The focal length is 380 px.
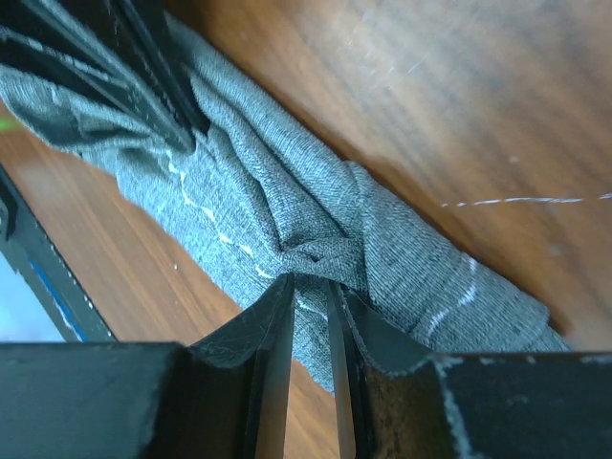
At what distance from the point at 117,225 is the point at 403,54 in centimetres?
22.3

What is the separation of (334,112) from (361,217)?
0.041 meters

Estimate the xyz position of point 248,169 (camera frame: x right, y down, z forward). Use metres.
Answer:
(-0.024, -0.024, 0.140)

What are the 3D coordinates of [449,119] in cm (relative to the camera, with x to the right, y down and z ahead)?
(4.1, -3.5, 11.3)

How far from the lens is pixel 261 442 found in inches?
2.65

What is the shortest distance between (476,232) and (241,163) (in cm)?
8.7

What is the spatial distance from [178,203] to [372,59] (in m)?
0.100

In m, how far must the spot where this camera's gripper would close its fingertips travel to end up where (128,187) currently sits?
0.102

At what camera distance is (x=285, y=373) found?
0.350 feet

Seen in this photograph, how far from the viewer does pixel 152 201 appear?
0.175m

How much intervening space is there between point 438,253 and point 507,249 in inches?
0.92

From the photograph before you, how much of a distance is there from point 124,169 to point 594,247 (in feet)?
0.611

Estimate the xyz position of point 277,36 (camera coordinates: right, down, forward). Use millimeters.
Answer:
(-13, -72, 136)

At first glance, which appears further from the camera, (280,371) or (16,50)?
(16,50)

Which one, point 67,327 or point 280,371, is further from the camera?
point 67,327

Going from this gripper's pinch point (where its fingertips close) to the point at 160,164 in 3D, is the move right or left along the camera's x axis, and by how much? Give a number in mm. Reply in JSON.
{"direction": "left", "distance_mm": 68}

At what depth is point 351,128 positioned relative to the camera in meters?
0.132

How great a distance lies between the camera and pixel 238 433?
0.057m

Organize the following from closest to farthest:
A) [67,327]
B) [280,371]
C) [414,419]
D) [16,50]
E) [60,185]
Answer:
[414,419] < [280,371] < [16,50] < [60,185] < [67,327]

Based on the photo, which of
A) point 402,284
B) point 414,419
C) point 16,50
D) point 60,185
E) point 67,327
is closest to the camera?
point 414,419

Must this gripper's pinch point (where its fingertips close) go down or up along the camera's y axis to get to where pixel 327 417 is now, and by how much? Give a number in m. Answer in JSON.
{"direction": "down", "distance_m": 0.080}

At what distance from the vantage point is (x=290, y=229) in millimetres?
132

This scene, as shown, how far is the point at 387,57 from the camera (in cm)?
11.7

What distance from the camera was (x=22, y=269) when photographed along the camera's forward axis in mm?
406

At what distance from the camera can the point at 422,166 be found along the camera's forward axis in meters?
0.123

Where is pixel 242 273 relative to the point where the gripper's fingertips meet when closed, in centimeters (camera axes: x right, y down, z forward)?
(-2.9, -0.2, 0.9)

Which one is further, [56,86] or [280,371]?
[56,86]
